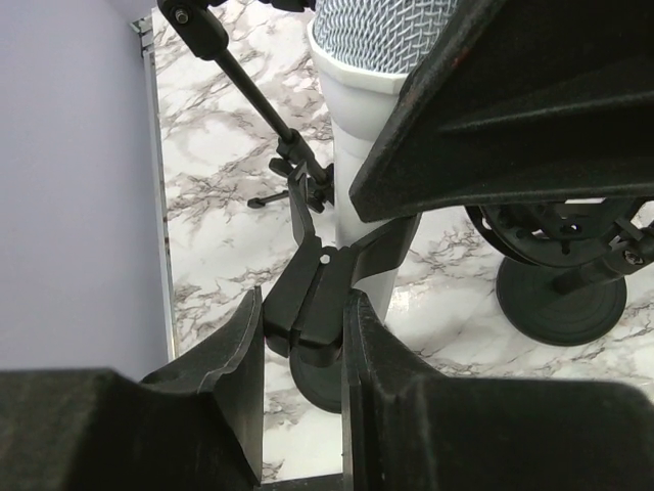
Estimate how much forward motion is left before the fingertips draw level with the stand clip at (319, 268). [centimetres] Roughly 0.9 cm.
